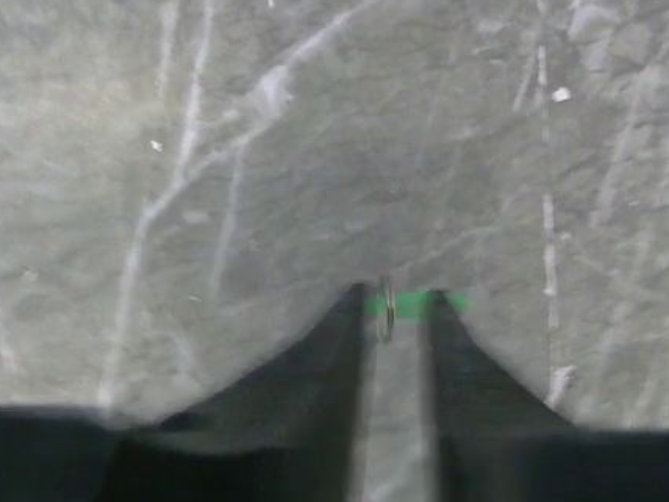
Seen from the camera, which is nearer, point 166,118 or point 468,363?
point 468,363

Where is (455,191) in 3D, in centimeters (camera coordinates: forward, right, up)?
(27.5, 5.1, 2.5)

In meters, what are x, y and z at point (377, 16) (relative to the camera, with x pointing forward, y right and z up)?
(0.259, 0.017, 0.092)

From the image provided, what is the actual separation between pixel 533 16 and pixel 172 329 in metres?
0.191

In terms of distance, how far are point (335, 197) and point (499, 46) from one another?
3.65 inches

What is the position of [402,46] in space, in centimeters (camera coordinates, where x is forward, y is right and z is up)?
(26.3, 2.7, 8.1)

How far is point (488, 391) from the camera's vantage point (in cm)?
8.7

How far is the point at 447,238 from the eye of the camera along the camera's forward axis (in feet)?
0.909

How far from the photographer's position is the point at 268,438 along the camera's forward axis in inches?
2.75

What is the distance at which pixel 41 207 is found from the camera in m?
0.250

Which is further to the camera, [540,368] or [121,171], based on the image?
[540,368]

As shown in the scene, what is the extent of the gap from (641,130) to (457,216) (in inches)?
3.76

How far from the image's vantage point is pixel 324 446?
0.269 feet

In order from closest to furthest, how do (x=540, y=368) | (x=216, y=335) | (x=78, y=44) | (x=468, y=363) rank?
1. (x=468, y=363)
2. (x=78, y=44)
3. (x=216, y=335)
4. (x=540, y=368)

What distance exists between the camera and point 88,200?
9.92 inches

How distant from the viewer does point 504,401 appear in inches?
3.31

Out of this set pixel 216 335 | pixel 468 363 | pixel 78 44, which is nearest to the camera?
pixel 468 363

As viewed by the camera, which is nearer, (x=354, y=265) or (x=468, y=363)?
(x=468, y=363)

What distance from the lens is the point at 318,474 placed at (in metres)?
0.079

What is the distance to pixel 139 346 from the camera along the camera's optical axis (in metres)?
0.262

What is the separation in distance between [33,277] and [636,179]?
9.73 inches

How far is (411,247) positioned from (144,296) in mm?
103

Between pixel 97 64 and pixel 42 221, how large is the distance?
58 mm
